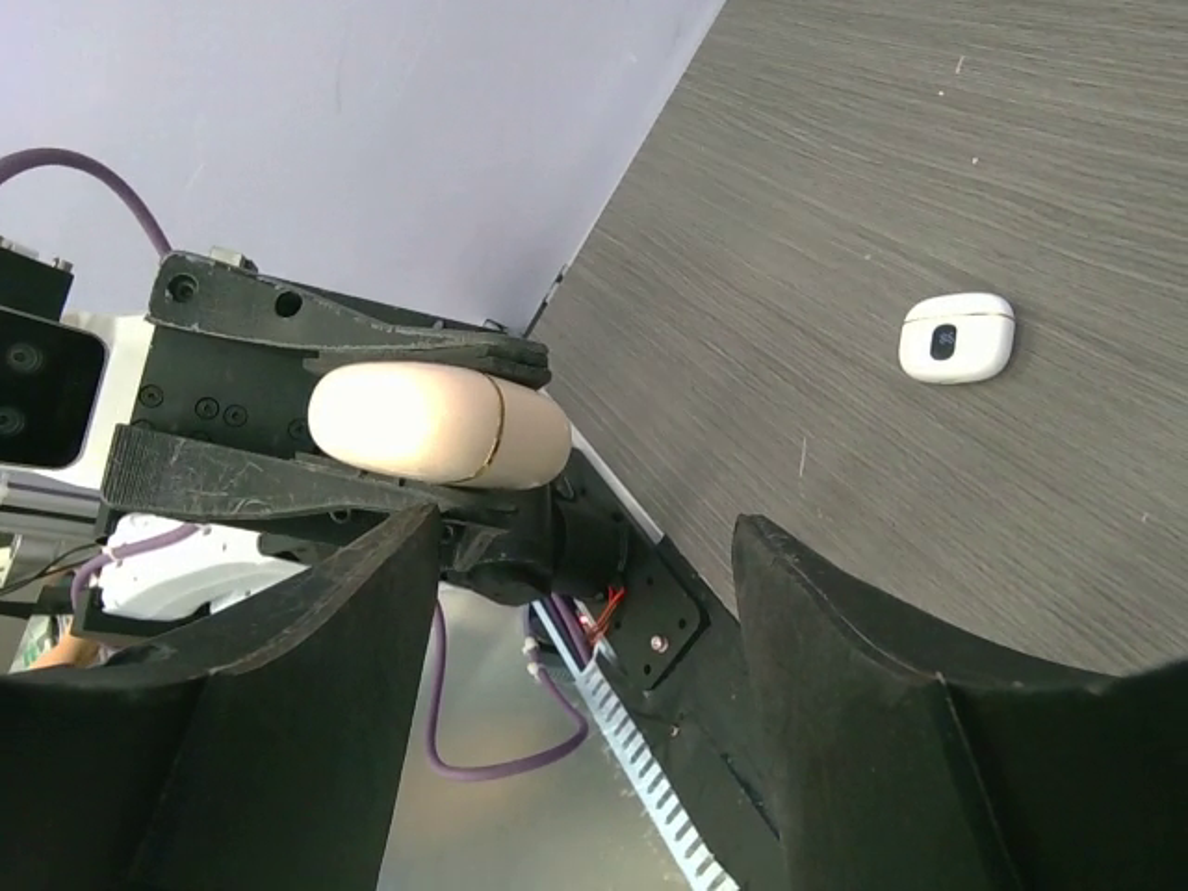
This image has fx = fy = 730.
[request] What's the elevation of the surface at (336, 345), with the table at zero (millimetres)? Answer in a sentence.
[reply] Its height is 300mm.
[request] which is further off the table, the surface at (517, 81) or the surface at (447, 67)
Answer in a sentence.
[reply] It's the surface at (447, 67).
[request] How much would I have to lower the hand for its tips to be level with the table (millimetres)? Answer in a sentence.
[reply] The tips are 265mm up.
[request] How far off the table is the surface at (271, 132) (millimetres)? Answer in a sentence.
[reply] Its height is 245mm.
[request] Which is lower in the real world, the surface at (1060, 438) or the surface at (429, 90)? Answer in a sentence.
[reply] It's the surface at (1060, 438).
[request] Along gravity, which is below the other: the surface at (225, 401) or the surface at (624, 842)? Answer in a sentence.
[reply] The surface at (624, 842) is lower.
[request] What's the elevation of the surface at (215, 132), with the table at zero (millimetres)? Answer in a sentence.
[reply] Its height is 279mm.
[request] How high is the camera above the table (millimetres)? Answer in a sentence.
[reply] It's 364mm up.
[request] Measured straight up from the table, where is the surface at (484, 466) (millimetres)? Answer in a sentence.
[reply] It's 290mm up.
